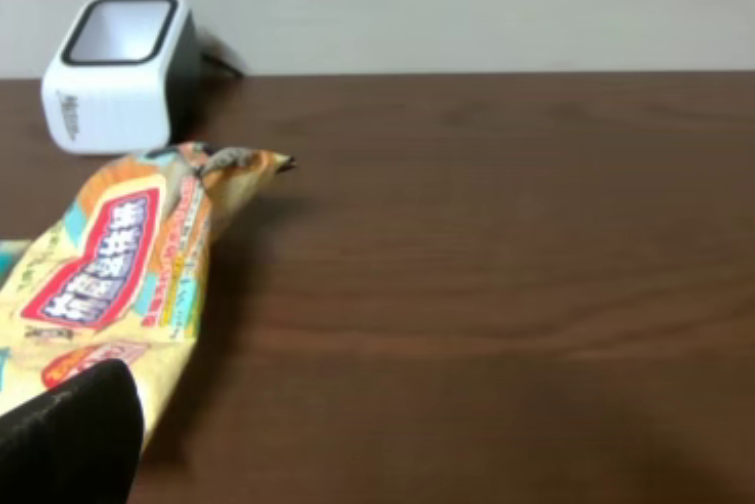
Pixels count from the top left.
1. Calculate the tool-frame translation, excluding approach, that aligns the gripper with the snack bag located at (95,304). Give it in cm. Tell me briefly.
Move 17.0 cm to the left and 10.9 cm down.
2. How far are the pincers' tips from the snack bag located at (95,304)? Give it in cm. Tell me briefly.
Close to 26.8 cm.
